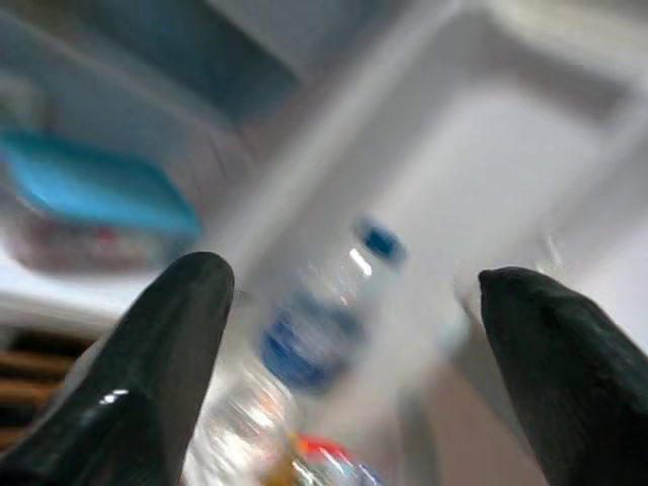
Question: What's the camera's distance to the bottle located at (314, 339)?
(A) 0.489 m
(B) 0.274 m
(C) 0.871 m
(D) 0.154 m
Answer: (B) 0.274 m

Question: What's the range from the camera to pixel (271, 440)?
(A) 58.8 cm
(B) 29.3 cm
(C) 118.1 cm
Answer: (B) 29.3 cm

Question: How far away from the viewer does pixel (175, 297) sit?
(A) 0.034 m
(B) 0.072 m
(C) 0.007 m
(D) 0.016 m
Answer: (B) 0.072 m

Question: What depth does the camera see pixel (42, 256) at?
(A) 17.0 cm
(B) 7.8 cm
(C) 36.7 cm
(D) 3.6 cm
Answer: (C) 36.7 cm

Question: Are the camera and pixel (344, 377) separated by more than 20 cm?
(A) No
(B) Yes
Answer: (B) Yes

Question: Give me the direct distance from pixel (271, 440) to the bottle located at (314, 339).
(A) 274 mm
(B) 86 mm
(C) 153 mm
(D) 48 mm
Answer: (B) 86 mm

